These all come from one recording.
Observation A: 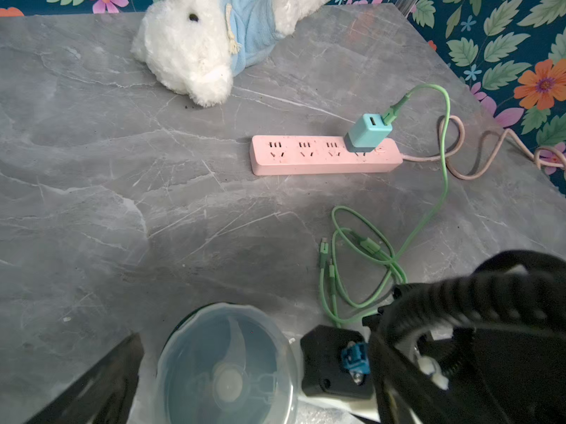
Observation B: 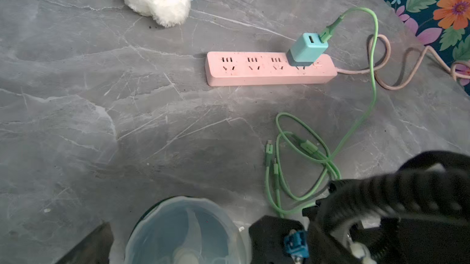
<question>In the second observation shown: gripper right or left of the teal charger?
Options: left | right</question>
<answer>left</answer>
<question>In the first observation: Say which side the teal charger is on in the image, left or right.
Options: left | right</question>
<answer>right</answer>
